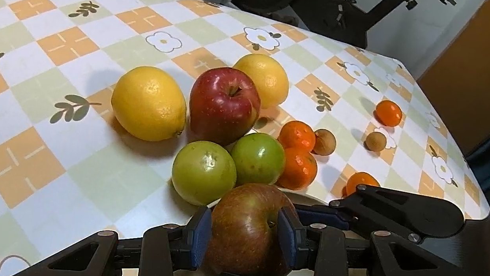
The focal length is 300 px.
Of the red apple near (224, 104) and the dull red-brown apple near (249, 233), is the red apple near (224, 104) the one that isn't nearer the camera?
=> Yes.
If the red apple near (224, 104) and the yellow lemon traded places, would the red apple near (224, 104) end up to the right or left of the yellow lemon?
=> Left.
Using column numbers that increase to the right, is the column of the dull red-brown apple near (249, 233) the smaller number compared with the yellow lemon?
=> No.
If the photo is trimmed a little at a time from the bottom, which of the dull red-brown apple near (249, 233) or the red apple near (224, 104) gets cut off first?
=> The dull red-brown apple.
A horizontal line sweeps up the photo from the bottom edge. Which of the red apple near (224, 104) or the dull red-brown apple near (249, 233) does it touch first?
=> The dull red-brown apple.
